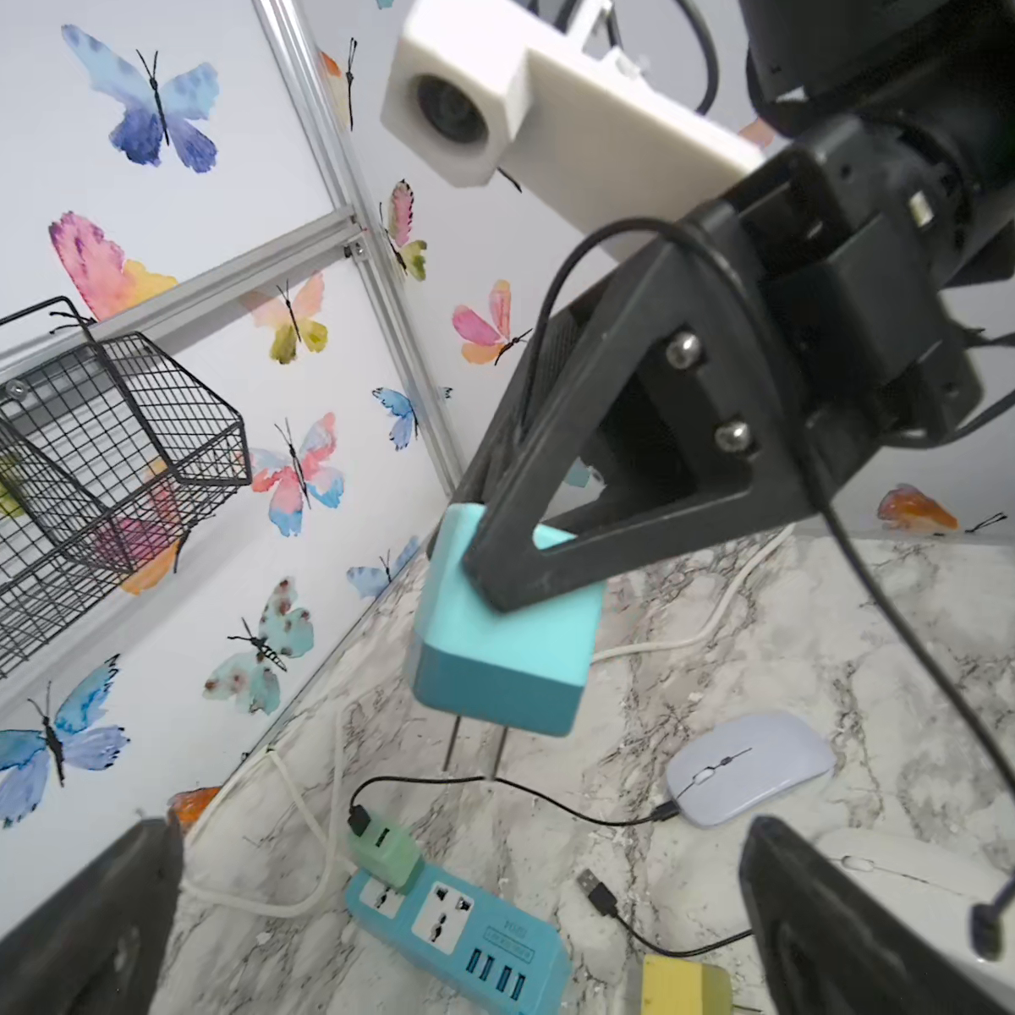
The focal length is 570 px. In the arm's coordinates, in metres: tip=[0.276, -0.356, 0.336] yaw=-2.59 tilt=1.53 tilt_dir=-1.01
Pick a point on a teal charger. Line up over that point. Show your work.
Teal charger: pixel (492, 677)
Spot straight below the gripper: below the image
Error right in the image ≈ 0.012 m
Error up in the image ≈ 0.023 m
Image right, in the arm's axes = (cos(yaw), sin(yaw)) = (cos(-2.59), sin(-2.59)) = (-0.852, -0.524)
Image up, in the arm's axes = (-sin(yaw), cos(yaw)) = (0.524, -0.852)
Move = error right × image right + error up × image up = 0.012 × (-0.852, -0.524) + 0.023 × (0.524, -0.852) = (0.002, -0.026) m
Goal = tip + move = (0.276, -0.356) + (0.002, -0.026) = (0.278, -0.382) m
Distance to move = √(0.002² + (-0.026)²) = 0.026 m
Lined up before the move (within 0.02 m)? 0.026 ≥ 0.02, so no
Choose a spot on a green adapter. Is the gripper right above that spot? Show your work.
Green adapter: pixel (384, 847)
Spot straight below the gripper: below the image
Error right in the image ≈ -0.130 m
Error up in the image ≈ 0.175 m
Image right, in the arm's axes = (cos(yaw), sin(yaw)) = (cos(-2.59), sin(-2.59)) = (-0.852, -0.524)
Image up, in the arm's axes = (-sin(yaw), cos(yaw)) = (0.524, -0.852)
Move = error right × image right + error up × image up = -0.130 × (-0.852, -0.524) + 0.175 × (0.524, -0.852) = (0.202, -0.081) m
Goal = tip + move = (0.276, -0.356) + (0.202, -0.081) = (0.478, -0.437) m
Distance to move = √(0.202² + (-0.081)²) = 0.218 m
Lined up (within 0.02 m)? 0.218 ≥ 0.02, so no
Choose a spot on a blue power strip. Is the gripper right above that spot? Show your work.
Blue power strip: pixel (462, 940)
Spot straight below the gripper: below the image
Error right in the image ≈ -0.090 m
Error up in the image ≈ 0.135 m
Image right, in the arm's axes = (cos(yaw), sin(yaw)) = (cos(-2.59), sin(-2.59)) = (-0.852, -0.524)
Image up, in the arm's axes = (-sin(yaw), cos(yaw)) = (0.524, -0.852)
Move = error right × image right + error up × image up = -0.090 × (-0.852, -0.524) + 0.135 × (0.524, -0.852) = (0.147, -0.068) m
Goal = tip + move = (0.276, -0.356) + (0.147, -0.068) = (0.423, -0.424) m
Distance to move = √(0.147² + (-0.068)²) = 0.162 m
Lined up (within 0.02 m)? 0.162 ≥ 0.02, so no
